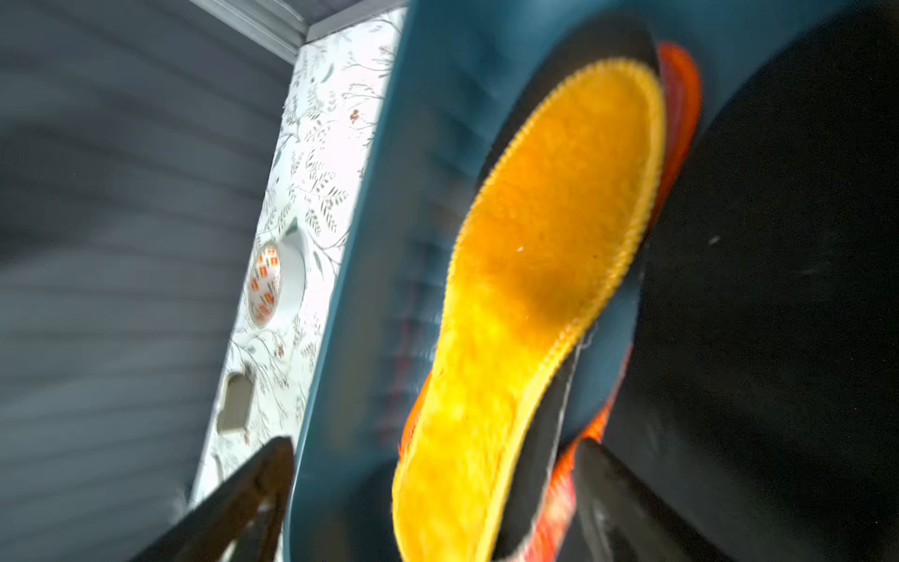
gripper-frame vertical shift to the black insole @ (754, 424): up: 1.3 cm
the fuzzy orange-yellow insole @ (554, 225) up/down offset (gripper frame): up: 4.8 cm
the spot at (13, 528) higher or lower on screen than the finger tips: lower
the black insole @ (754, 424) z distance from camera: 8.9 cm
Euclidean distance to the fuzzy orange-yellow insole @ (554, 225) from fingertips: 9.0 cm
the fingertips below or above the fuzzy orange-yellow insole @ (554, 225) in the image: below
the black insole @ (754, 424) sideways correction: right: 9.0 cm
